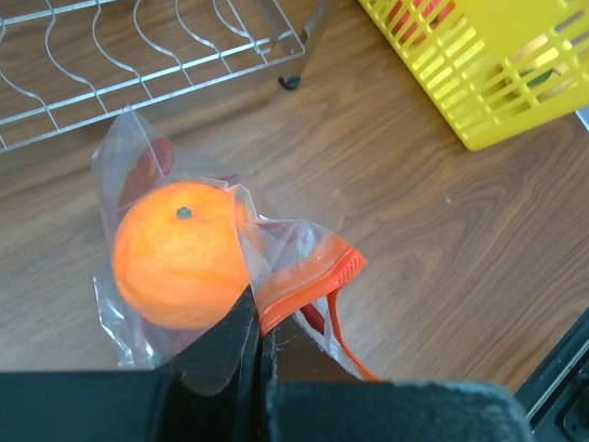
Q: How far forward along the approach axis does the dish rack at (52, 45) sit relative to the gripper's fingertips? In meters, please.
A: 0.297
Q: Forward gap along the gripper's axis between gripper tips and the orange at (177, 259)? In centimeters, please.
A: 2.6
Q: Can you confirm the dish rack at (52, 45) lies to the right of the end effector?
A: No
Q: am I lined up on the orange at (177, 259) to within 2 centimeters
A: No
